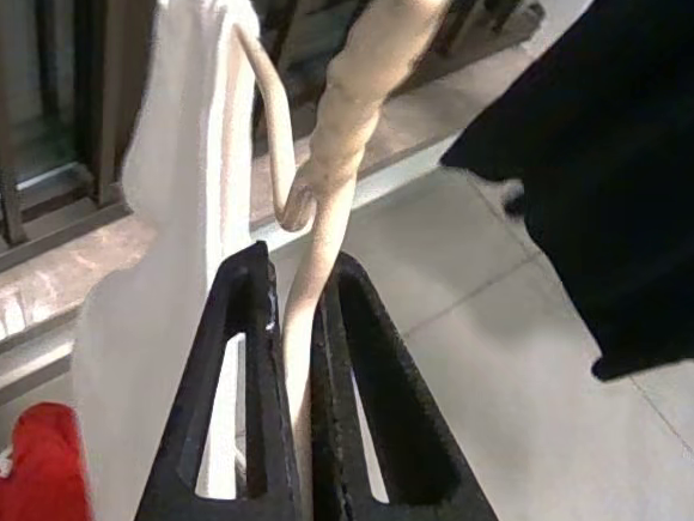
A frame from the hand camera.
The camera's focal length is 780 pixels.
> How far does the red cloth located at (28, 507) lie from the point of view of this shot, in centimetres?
79.2
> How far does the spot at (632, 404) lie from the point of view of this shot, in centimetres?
154.2
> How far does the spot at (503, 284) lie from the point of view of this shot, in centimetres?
155.6
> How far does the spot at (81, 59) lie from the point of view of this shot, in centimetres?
84.5
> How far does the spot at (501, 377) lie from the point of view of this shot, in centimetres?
146.8
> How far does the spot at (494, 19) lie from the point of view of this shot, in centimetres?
141.7
